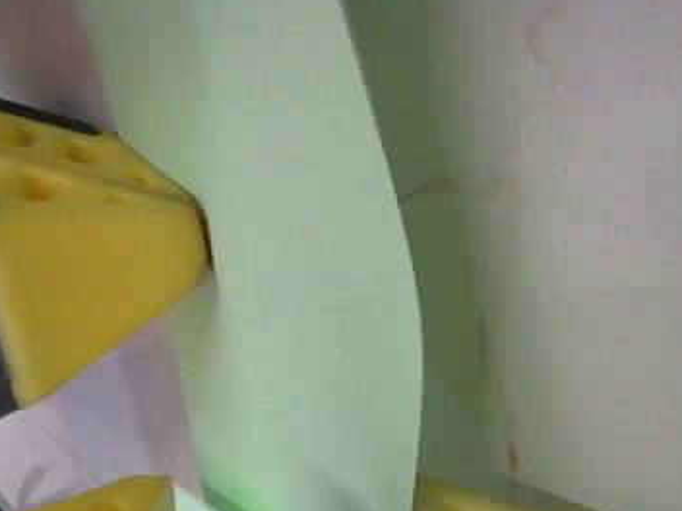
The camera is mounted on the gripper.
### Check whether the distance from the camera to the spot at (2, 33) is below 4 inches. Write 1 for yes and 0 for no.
0

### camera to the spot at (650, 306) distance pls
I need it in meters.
0.075 meters

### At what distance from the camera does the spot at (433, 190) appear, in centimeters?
9.2 centimeters

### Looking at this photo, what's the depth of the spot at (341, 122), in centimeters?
9.2 centimeters

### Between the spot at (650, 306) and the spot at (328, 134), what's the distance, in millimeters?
41 millimeters

